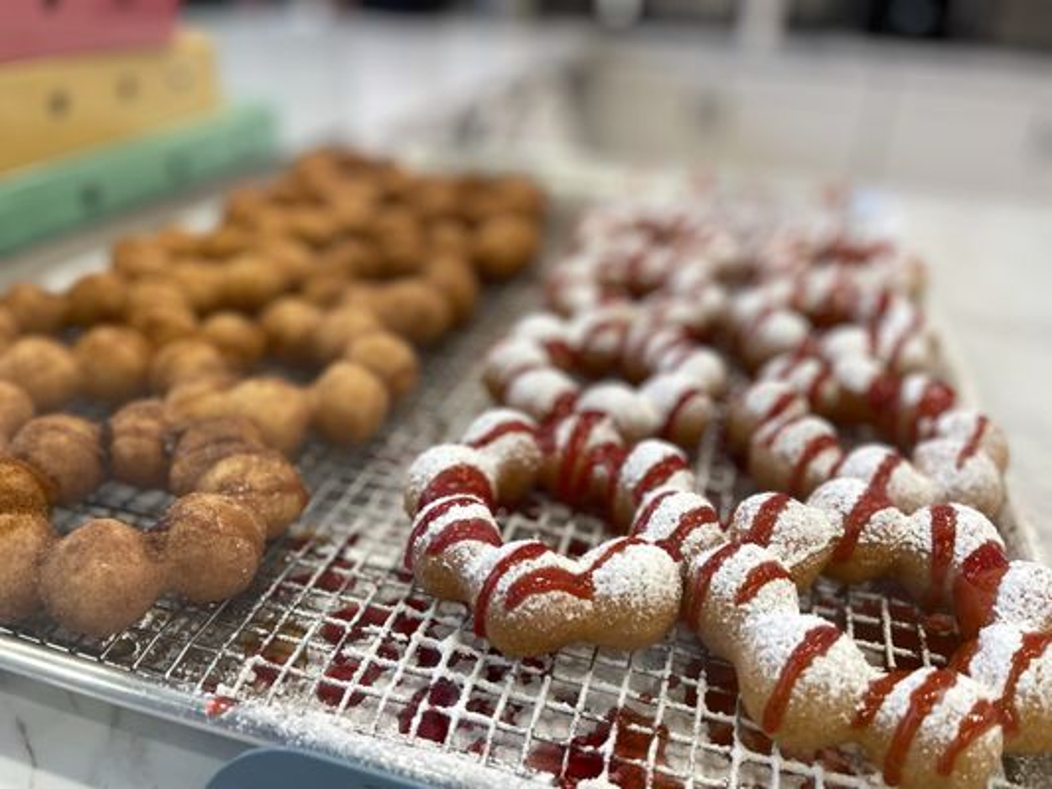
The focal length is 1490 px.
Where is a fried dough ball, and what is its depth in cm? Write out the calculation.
Position in the image: (99, 578)
Endpoints: (44, 604), (152, 553)
Size in pixels = √((152 − 44)² + (604 − 553)²) = 119 px
Actual size ≈ 3.0 cm
Depth = focal length × actual size / size in pixels = 1490 × 3.0 / 119 = 37.6 cm
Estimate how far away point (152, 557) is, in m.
0.385
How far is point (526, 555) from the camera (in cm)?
38.0
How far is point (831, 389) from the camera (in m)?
0.490
